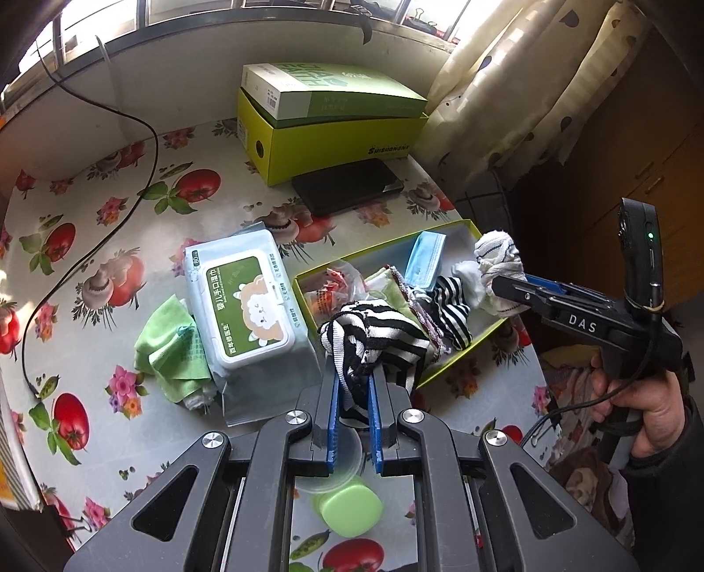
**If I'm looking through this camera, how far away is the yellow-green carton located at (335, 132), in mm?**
The depth is 308 mm.

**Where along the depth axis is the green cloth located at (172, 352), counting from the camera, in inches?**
Looks like 7.8 in.

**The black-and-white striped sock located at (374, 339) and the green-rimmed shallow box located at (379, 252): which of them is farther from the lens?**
The green-rimmed shallow box is further away.

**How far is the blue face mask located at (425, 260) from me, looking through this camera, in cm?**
Maybe 30.0 cm.

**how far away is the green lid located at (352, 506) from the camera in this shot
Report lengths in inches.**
Approximately 6.6 in.

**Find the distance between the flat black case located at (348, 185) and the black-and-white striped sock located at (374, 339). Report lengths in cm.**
About 31.0 cm apart.

